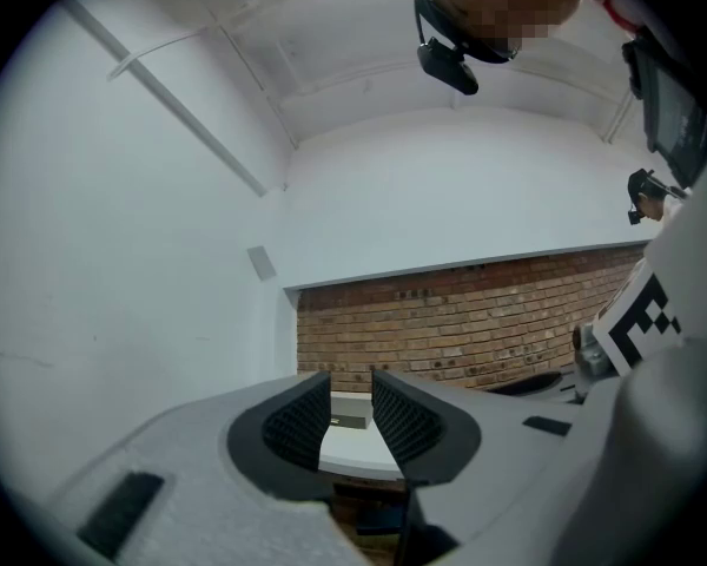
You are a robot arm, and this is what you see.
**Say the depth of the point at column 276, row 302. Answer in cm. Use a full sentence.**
In this image, the depth of the point at column 276, row 302 is roughly 104.1 centimeters.

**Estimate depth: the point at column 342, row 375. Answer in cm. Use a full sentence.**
The camera is separated from the point at column 342, row 375 by 99.3 centimeters.

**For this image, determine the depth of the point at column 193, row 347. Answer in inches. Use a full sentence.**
In camera coordinates, the point at column 193, row 347 has a depth of 24.0 inches.

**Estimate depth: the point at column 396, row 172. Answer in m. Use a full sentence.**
From where the picture was taken, the point at column 396, row 172 is about 1.127 meters away.

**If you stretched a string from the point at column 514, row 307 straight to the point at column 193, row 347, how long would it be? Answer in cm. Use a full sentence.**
In the real scene, the point at column 514, row 307 and the point at column 193, row 347 are separated by 166.9 centimeters, point to point.

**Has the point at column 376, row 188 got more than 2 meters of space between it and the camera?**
No.

